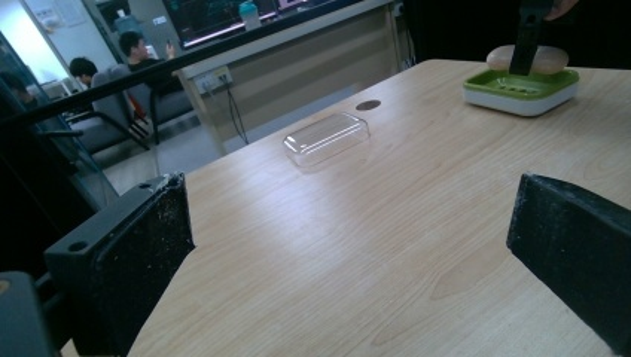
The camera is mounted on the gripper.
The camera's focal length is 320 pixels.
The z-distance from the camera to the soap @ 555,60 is 39.4 cm.
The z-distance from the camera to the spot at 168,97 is 291.7 cm.
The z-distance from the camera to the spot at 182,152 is 265.4 cm.
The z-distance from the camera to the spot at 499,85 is 50.2 cm.
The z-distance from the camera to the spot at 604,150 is 34.2 cm.
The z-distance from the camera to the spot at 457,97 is 55.1 cm.
